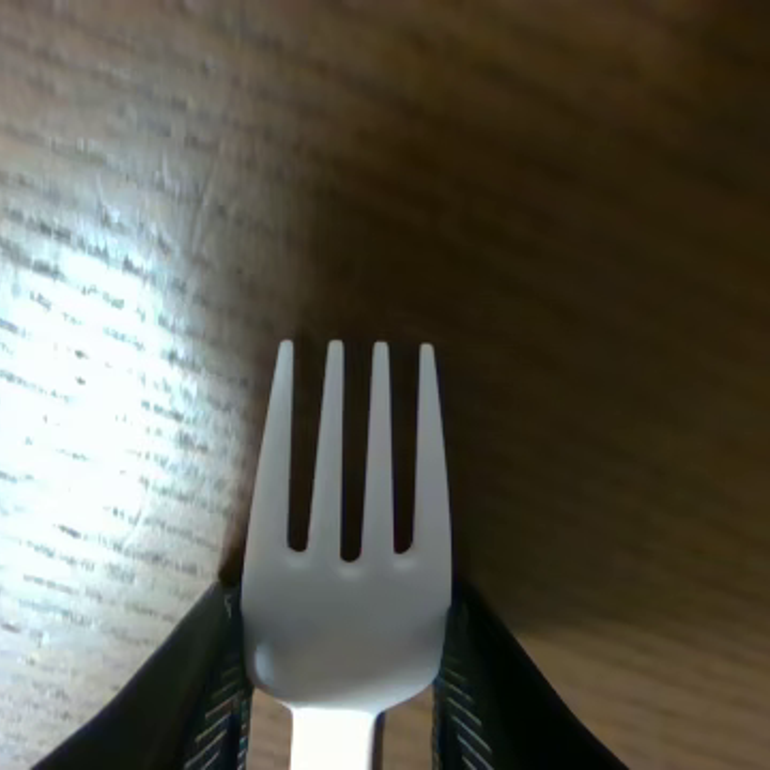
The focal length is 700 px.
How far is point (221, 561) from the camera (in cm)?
9.3
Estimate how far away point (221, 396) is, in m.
0.08
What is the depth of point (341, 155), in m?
0.07
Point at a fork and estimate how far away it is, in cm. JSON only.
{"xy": [345, 619], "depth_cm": 8.4}
